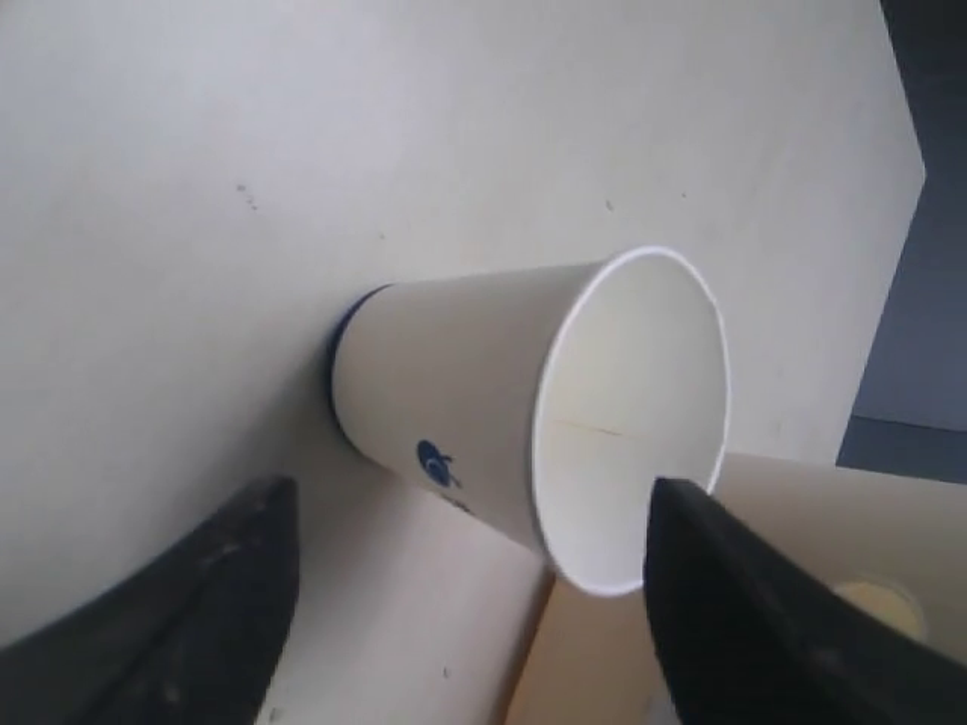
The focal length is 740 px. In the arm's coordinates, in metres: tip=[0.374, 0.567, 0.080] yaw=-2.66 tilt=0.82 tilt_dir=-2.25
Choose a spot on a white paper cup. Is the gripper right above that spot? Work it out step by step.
White paper cup: pixel (470, 399)
Going straight down, the gripper lands at: (222, 443)
Error right in the image ≈ 0.026 m
Error up in the image ≈ 0.016 m
Image right, in the arm's axes = (cos(yaw), sin(yaw)) = (cos(-2.66), sin(-2.66)) = (-0.886, -0.463)
Image up, in the arm's axes = (-sin(yaw), cos(yaw)) = (0.463, -0.886)
Move = error right · image right + error up · image up = 0.026 · (-0.886, -0.463) + 0.016 · (0.463, -0.886) = (-0.016, -0.026) m
Target = tip + move = (0.374, 0.567) + (-0.016, -0.026) = (0.358, 0.541) m
Length of the move = √((-0.016)² + (-0.026)²) = 0.031 m
Lined up (within 0.02 m)? 0.031 ≥ 0.02, so no
